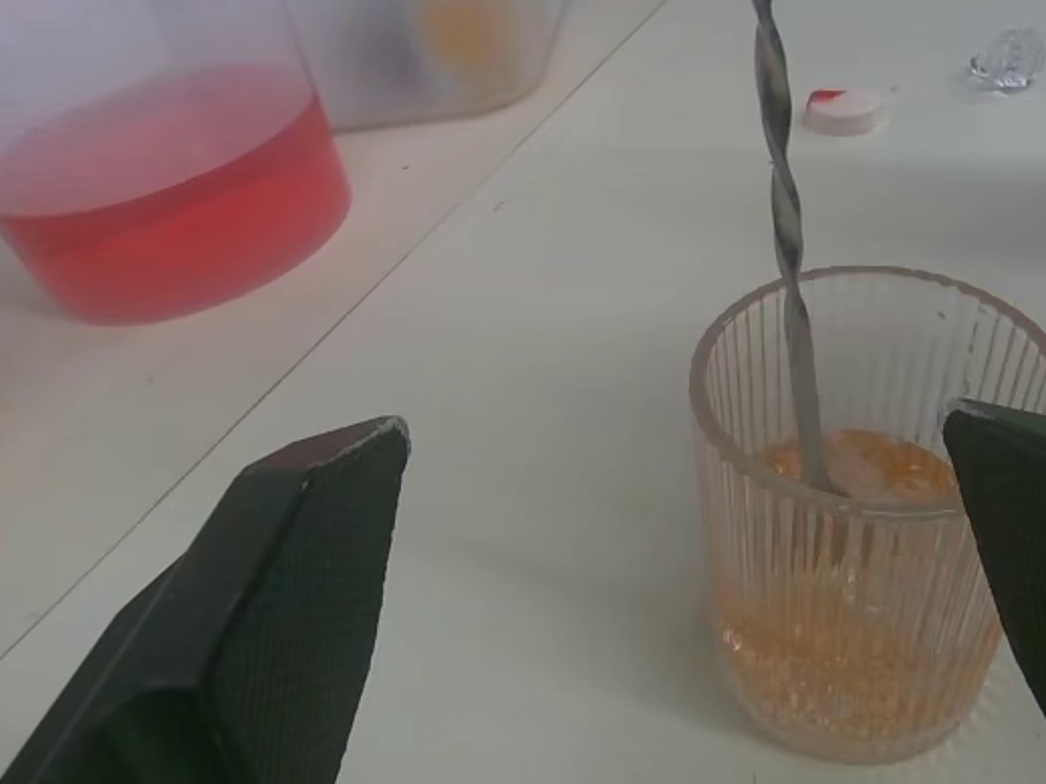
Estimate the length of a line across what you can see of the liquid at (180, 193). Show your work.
Actual size: about 14.8 cm
Edges: (19, 253), (331, 138)
Apparent size = sqrt((331 - 19)^2 + (253 - 138)^2) = 333 px
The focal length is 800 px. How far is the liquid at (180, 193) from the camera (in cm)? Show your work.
Distance = focal length * actual size / apparent size = 800 * 14.8 / 333 = 35.6 cm
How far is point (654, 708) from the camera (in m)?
0.201
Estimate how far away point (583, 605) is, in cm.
22.6
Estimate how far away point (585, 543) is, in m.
0.241
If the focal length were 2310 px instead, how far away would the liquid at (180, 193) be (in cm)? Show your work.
Distance = focal length * actual size / apparent size = 2310 * 14.8 / 333 = 102.7 cm
